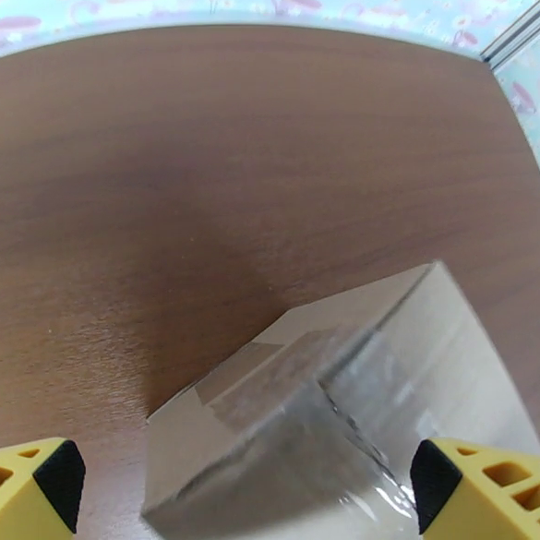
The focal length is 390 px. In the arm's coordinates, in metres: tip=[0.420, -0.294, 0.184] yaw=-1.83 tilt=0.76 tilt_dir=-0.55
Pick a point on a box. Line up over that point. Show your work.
Box: pixel (294, 441)
Where the gripper would land: (247, 448)
Error right in the picture: about 0.014 m
Error up in the picture: about 0.002 m
Picture right, in the arm's axes = (cos(yaw), sin(yaw)) = (cos(-1.83), sin(-1.83)) = (-0.256, -0.967)
Picture up, in the arm's axes = (-sin(yaw), cos(yaw)) = (0.967, -0.256)
Move = error right * picture right + error up * picture up = 0.014 * (-0.256, -0.967) + 0.002 * (0.967, -0.256) = (-0.002, -0.014) m
Target = tip + move = (0.420, -0.294) + (-0.002, -0.014) = (0.418, -0.308) m
Length of the move = sqrt((-0.002)^2 + (-0.014)^2) = 0.014 m
Lined up already (within 0.02 m)? 0.014 < 0.02, so yes
